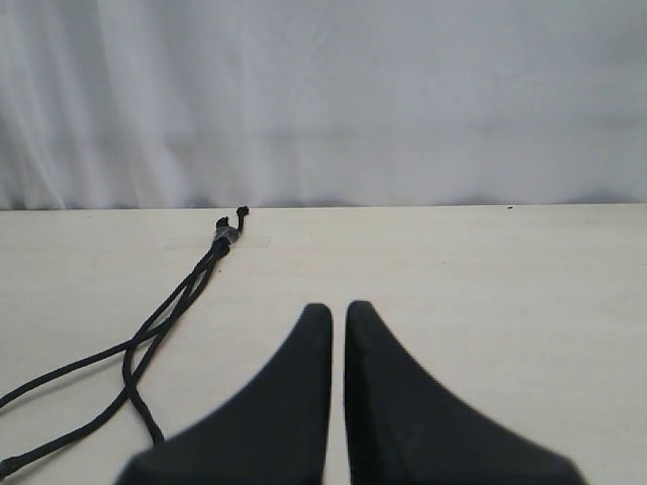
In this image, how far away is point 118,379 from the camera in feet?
1.42

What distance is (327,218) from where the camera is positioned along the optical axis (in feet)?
2.27

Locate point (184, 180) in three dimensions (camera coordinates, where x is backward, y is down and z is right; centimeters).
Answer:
(-77.5, -7.0, -21.4)

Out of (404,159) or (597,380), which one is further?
(404,159)

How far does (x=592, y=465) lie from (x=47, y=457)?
0.38 metres

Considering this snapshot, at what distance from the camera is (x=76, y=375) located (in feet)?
1.45

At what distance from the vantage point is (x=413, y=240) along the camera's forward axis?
61.8 cm

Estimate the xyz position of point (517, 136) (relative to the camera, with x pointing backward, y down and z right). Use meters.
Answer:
(-0.666, -0.118, 0.258)

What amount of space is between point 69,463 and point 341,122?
503mm

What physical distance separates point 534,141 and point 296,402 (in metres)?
0.67

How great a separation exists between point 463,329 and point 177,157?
50.2cm

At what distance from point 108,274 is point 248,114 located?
0.934 feet

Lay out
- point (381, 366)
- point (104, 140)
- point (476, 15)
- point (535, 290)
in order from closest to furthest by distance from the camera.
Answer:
point (381, 366) < point (535, 290) < point (476, 15) < point (104, 140)

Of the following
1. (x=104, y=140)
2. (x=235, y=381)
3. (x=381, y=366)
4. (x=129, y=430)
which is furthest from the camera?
(x=104, y=140)

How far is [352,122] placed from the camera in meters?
0.69

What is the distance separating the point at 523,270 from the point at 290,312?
0.26 meters

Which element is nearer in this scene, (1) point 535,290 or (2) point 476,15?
(1) point 535,290

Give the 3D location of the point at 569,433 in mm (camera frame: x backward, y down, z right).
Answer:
(-348, 144, 171)

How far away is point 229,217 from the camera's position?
720 mm

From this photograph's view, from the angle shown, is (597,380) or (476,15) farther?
(476,15)

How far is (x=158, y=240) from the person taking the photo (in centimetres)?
67.0

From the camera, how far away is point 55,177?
0.81 m

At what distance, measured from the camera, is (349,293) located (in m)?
0.52
